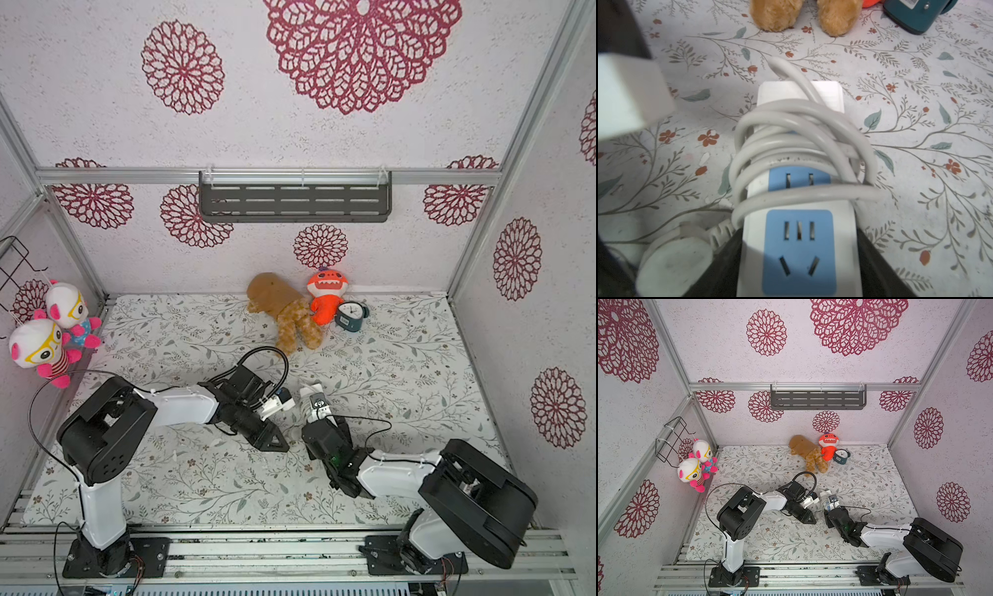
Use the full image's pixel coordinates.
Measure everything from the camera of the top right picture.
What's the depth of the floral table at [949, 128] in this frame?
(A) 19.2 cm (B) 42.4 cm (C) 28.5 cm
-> (A) 19.2 cm
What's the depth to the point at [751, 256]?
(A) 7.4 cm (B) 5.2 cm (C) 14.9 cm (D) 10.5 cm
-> (A) 7.4 cm
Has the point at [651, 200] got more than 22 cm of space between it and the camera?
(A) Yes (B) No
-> (B) No
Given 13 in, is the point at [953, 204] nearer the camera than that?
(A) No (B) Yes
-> (B) Yes
